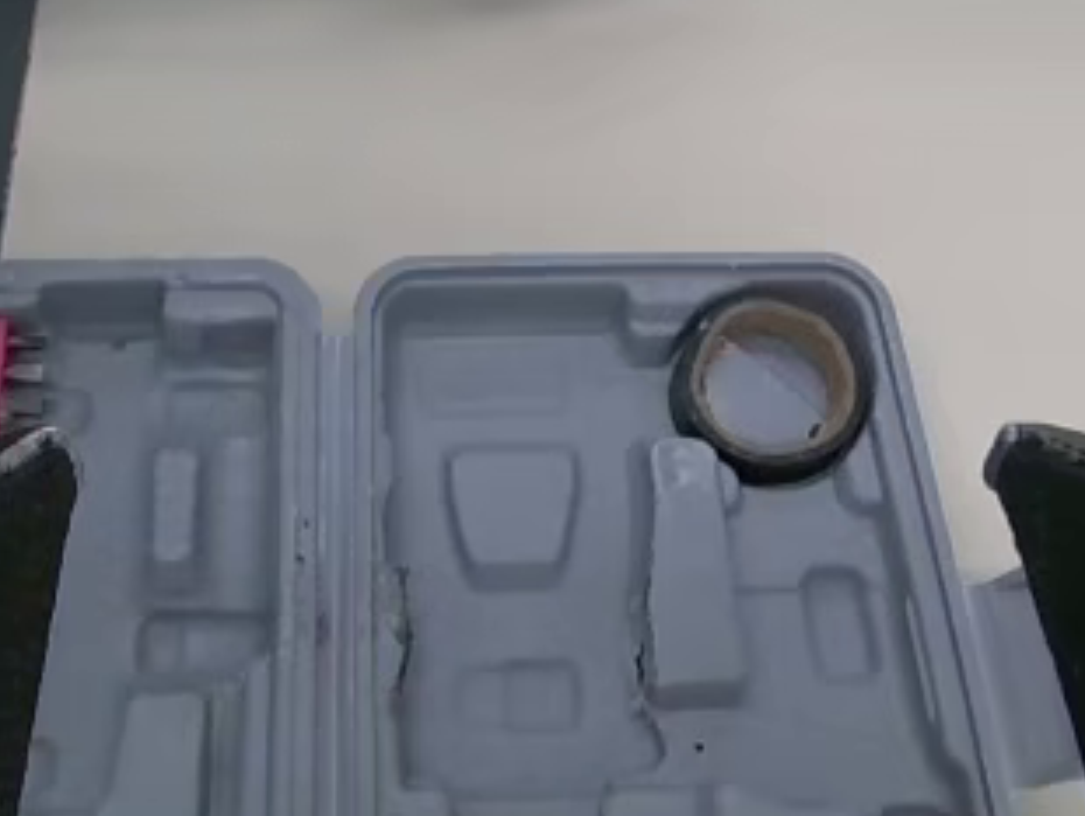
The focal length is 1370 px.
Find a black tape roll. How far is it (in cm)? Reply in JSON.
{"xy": [750, 316], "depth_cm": 30.9}
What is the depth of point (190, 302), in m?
0.303
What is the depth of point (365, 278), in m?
0.305
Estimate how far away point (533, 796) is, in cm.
26.4
